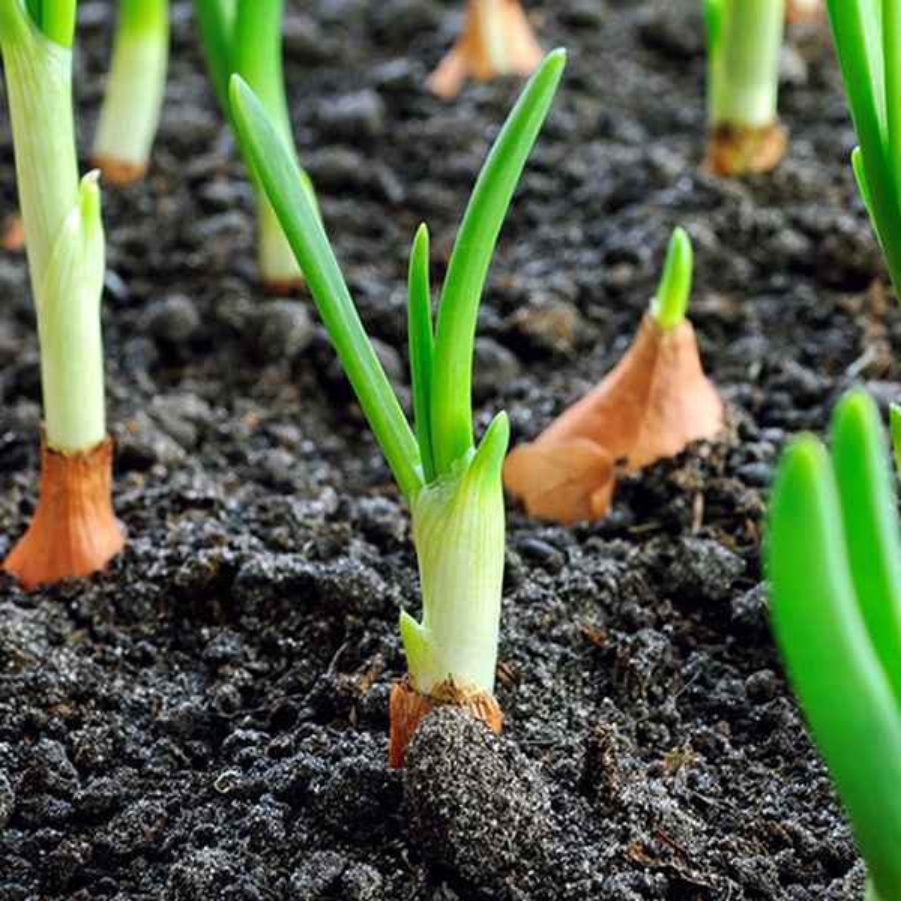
Give the depth of the pale green stem located at 458,569 relative to the camera.
[a] 12.8 inches [b] 6.1 inches
[a] 12.8 inches
Based on this photo, what's the distance between the green shoot tip located at 674,283 and the brown bulb in soil located at 617,427?
[a] 2.5 inches [b] 1.3 inches
[b] 1.3 inches
Which is closer to where the photo was taken from, the onion sprout located at 442,392 or the brown bulb in soil located at 617,427?
[a] the onion sprout [b] the brown bulb in soil
[a] the onion sprout
